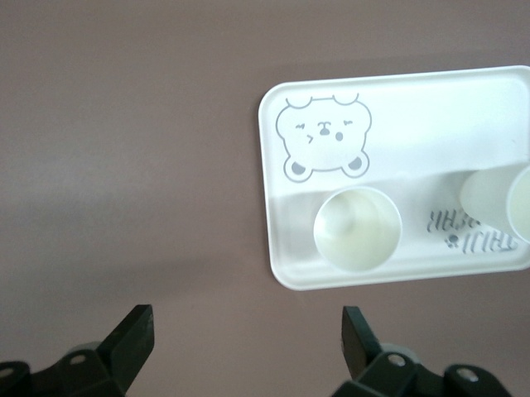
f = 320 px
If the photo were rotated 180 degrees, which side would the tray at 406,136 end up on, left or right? left
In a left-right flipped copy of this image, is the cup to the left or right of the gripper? left
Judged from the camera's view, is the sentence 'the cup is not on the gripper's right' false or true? false
